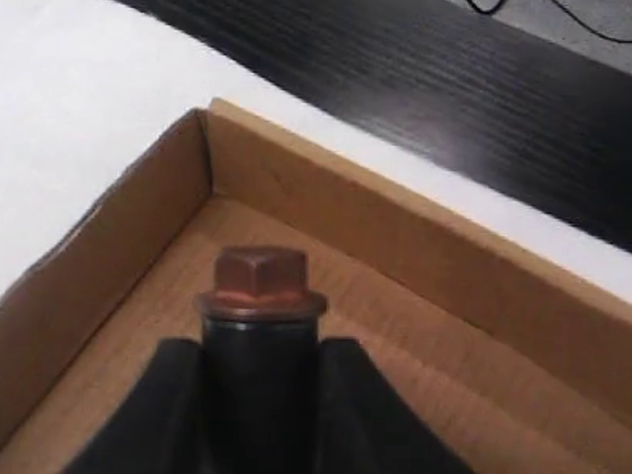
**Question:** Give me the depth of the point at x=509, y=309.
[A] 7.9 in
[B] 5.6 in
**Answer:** A

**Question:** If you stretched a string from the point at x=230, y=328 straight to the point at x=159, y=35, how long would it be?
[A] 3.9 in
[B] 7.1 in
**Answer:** B

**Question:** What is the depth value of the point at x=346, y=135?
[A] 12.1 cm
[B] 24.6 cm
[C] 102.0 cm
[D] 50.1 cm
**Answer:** B

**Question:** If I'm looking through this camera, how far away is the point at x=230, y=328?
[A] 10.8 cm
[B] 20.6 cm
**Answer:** A

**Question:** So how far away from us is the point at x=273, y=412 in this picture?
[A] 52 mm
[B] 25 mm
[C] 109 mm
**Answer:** C

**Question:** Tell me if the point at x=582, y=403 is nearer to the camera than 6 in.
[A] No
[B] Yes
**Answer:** A

